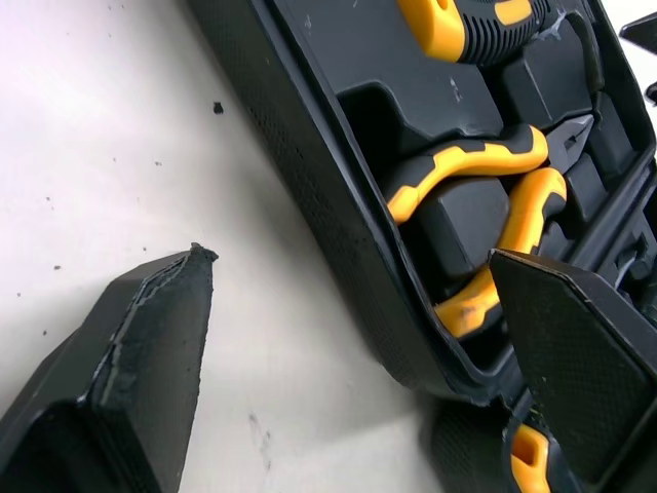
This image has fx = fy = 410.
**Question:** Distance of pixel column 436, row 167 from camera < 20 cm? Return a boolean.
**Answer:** true

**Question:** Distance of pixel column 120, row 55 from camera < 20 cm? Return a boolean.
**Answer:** true

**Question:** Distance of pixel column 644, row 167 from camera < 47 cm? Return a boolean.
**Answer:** true

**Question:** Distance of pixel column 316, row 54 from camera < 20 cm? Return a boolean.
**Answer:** true

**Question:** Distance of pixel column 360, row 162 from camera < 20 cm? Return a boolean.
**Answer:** true

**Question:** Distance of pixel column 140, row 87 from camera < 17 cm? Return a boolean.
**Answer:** true

